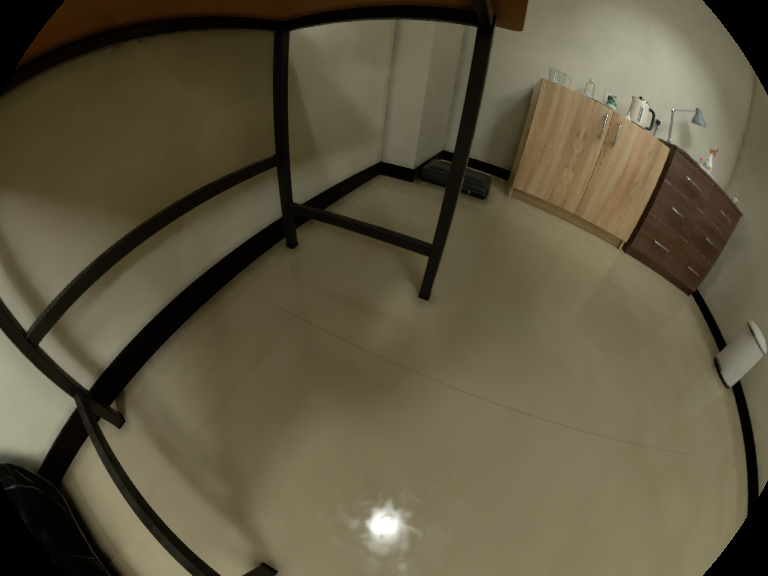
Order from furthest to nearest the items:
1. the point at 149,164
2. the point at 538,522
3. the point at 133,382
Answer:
1. the point at 133,382
2. the point at 149,164
3. the point at 538,522

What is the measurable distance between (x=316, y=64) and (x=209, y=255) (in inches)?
27.62

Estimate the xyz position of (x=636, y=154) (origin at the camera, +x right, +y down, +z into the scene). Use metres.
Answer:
(1.450, -0.767, 0.828)

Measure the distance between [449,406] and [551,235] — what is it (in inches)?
44.27

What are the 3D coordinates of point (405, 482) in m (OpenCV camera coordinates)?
(0.040, 0.359, 0.383)

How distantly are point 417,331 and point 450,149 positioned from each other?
172.0 centimetres

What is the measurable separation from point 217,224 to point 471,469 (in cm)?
84.3

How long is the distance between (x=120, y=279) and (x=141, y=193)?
19.3 centimetres

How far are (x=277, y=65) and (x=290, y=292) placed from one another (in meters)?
0.621

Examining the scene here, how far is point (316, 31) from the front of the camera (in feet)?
1.699

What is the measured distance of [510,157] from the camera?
1.623 metres

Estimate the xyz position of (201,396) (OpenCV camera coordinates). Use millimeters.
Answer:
(-406, 242, 441)

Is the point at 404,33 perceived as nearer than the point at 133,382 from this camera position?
No

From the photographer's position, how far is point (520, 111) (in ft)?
4.482

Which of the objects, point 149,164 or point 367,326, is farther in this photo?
point 367,326

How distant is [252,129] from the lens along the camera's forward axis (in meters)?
0.554

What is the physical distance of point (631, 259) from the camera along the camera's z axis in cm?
117.8

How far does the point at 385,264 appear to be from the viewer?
823 mm

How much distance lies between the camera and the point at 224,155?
0.515 meters

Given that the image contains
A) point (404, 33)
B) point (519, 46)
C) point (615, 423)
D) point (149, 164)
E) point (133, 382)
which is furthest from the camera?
point (519, 46)

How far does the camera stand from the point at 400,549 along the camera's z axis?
0.284m

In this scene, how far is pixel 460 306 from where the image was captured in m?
0.722

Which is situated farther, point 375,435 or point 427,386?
point 427,386
